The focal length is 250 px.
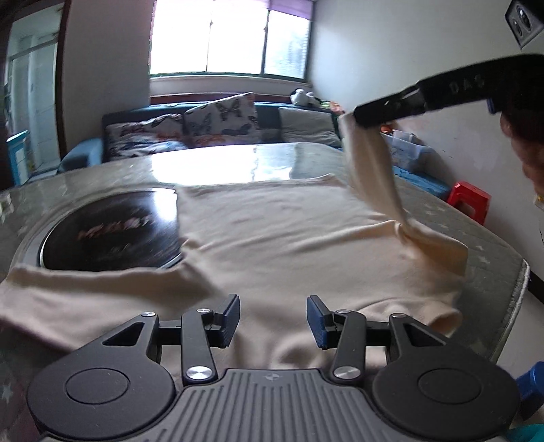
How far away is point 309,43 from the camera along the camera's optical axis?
2542mm

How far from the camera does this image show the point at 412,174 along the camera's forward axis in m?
1.743

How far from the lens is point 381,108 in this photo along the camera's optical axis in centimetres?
18.0

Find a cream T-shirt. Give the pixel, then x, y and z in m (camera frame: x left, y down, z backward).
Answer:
(272,231), at (0.003, -0.009, -0.280)

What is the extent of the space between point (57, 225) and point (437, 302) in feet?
1.517

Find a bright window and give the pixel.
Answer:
[231,38]

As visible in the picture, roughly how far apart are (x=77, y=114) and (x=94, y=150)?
0.677 meters

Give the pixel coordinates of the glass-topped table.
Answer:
[102,169]

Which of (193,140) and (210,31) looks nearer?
(193,140)

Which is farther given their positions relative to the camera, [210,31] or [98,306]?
[210,31]

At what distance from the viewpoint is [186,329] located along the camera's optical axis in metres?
0.082

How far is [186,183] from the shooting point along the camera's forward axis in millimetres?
390

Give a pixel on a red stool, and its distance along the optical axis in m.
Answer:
(469, 201), 1.287 m

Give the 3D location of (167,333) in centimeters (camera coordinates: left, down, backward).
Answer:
(4.1, 3.6, -8.6)

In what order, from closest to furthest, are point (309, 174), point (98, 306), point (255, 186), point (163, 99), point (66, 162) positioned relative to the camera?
point (98, 306) < point (255, 186) < point (309, 174) < point (66, 162) < point (163, 99)

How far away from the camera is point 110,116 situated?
4.723 ft

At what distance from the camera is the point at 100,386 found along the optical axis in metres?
0.047

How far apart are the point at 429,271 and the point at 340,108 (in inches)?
105.80

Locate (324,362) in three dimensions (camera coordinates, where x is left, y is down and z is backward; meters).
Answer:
(-0.031, 0.077, -0.141)

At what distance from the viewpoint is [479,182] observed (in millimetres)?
1441

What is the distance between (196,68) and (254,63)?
0.701m

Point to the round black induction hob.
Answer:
[112, 231]
